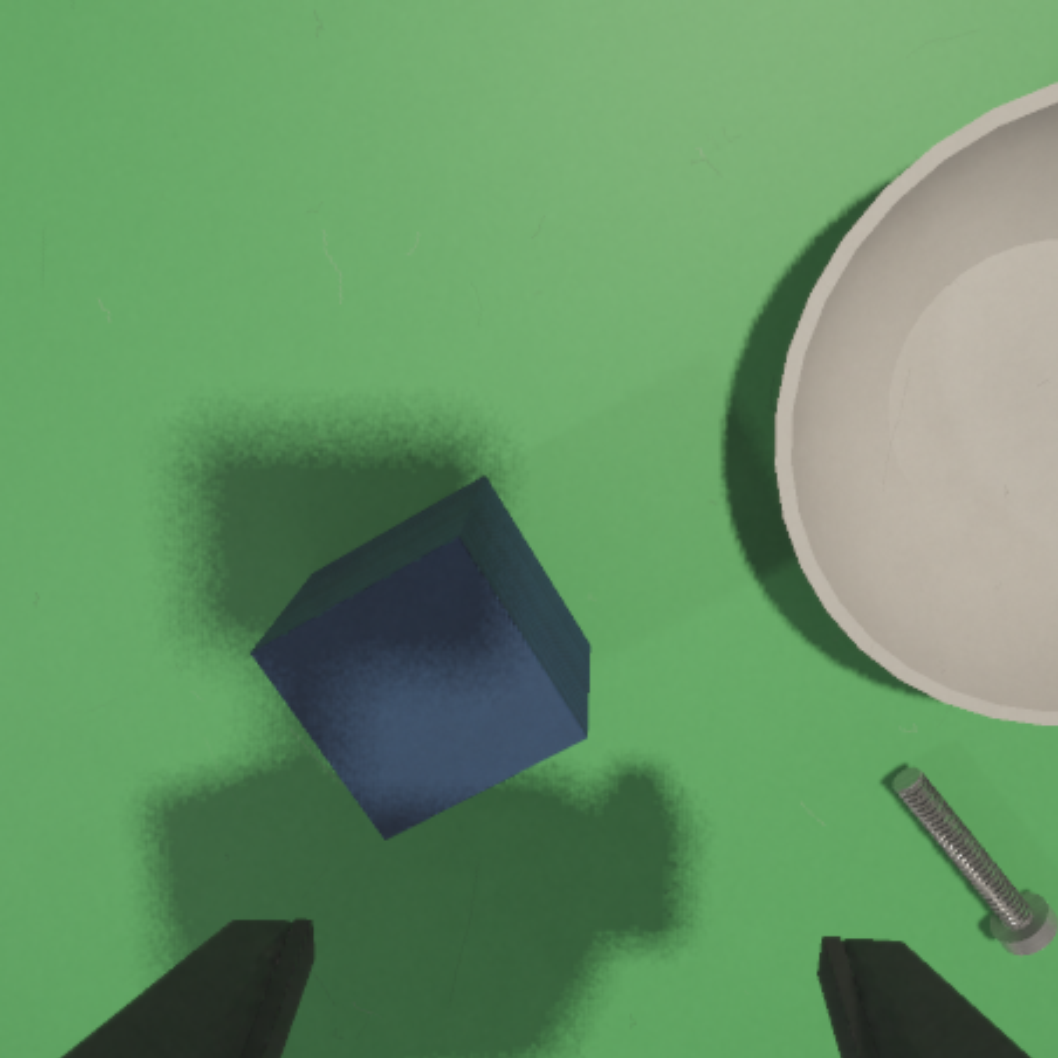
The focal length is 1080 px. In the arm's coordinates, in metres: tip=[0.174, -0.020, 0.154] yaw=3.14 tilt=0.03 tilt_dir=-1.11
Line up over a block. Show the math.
Block: pixel (431, 661)
Spot straight below the gripper: (584, 592)
Gap right in the image ~ -0.028 m
Gap up in the image ~ 0.002 m
Image right, in the arm's axes = (cos(yaw), sin(yaw)) = (cos(3.14), sin(3.14)) = (-1.000, 0.002)
Image up, in the arm's axes = (-sin(yaw), cos(yaw)) = (-0.002, -1.000)
Move = gap right * image right + gap up * image up = -0.028 * (-1.000, 0.002) + 0.002 * (-0.002, -1.000) = (0.028, -0.002) m
Target = tip + move = (0.174, -0.020) + (0.028, -0.002) = (0.202, -0.022) m
Length of the move = sqrt(0.028**2 + (-0.002)**2) = 0.028 m
Lined up before moving (within 0.02 m)? 0.028 >= 0.02, so no
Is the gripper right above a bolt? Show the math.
Bolt: pixel (1007, 904)
Spot straight below the gripper: (584, 592)
Gap right in the image ~ 0.104 m
Gap up in the image ~ -0.072 m
Image right, in the arm's axes = (cos(yaw), sin(yaw)) = (cos(3.14), sin(3.14)) = (-1.000, 0.002)
Image up, in the arm's axes = (-sin(yaw), cos(yaw)) = (-0.002, -1.000)
Move = gap right * image right + gap up * image up = 0.104 * (-1.000, 0.002) + (-0.072) * (-0.002, -1.000) = (-0.104, 0.072) m
Target = tip + move = (0.174, -0.020) + (-0.104, 0.072) = (0.070, 0.052) m
Length of the move = sqrt((-0.104)**2 + 0.072**2) = 0.126 m
Lined up (within 0.02 m)? 0.126 >= 0.02, so no
